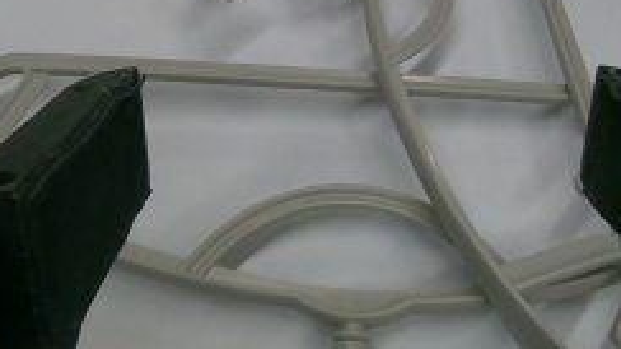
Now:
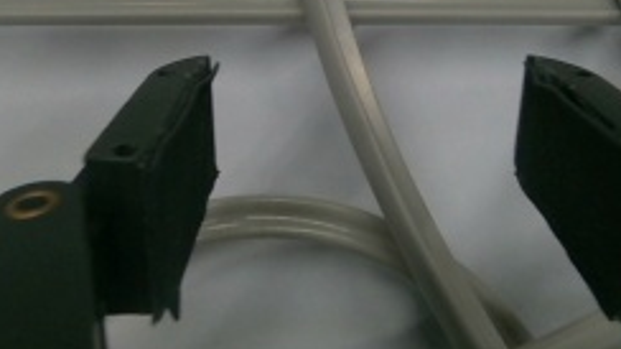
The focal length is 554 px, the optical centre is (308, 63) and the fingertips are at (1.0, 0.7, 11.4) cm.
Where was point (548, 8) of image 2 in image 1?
[525, 92]
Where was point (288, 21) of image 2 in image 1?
[367, 91]
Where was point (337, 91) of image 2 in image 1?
[402, 131]
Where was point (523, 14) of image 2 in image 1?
[510, 94]
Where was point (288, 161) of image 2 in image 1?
[367, 173]
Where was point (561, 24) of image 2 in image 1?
[535, 103]
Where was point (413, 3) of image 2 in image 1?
[445, 84]
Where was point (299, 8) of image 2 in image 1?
[375, 83]
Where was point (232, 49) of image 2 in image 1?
[329, 108]
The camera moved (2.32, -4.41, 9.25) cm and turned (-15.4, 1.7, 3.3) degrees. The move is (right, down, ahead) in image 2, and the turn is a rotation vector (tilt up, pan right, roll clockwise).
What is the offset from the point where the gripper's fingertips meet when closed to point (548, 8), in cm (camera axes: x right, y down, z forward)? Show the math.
In image 1: (525, 92)
Lens distortion: small
Without the rotation = (525, 92) rotated by (15.4, -1.7, -3.3) degrees = (508, -71)
Parallax in y = -71 − 8 = -79 px
Pixels from centre = -71 − 63 = -134 px
Depth = (focal length × move down − pixels from centre × move ahead) ÷ parallax = (554 × (-4.41) − (-134) × 9.25) ÷ (-79) = (-2443.14 − (-1239.5)) ÷ (-79) = -1203.64 ÷ (-79) = 15.2 cm
Right of the camera = (x − centre x) × depth ÷ focal length = (548 − 308) × 15.2 ÷ 554 = 6.6 cm
Down from the camera = (y − centre y) × depth ÷ focal length = (8 − 63) × 15.2 ÷ 554 = -1.5 cm
From the fingertips = (right, down, depth) − fingertips = (6.6, -1.5, 15.2) − (1.0, 0.7, 11.4) = (5.6, -2.2, 3.8) cm
If I closed now, would that point be between the fingertips? no
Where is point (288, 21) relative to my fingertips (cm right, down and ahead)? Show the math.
In image 1: (367, 91)
Lens distortion: small
Without the rotation = (367, 91) rotated by (15.4, -1.7, -3.3) degrees = (349, -63)
Parallax in y = -63 − 21 = -84 px
Pixels from centre = -63 − 63 = -126 px
Depth = (focal length × move down − pixels from centre × move ahead) ÷ parallax = (554 × (-4.41) − (-126) × 9.25) ÷ (-84) = (-2443.14 − (-1165.5)) ÷ (-84) = -1277.64 ÷ (-84) = 15.2 cm
Right of the camera = (x − centre x) × depth ÷ focal length = (288 − 308) × 15.2 ÷ 554 = -0.5 cm
Down from the camera = (y − centre y) × depth ÷ focal length = (21 − 63) × 15.2 ÷ 554 = -1.2 cm
From the fingertips = (right, down, depth) − fingertips = (-0.5, -1.2, 15.2) − (1.0, 0.7, 11.4) = (-1.5, -1.9, 3.8) cm
If I closed now, would that point be between the fingertips? no
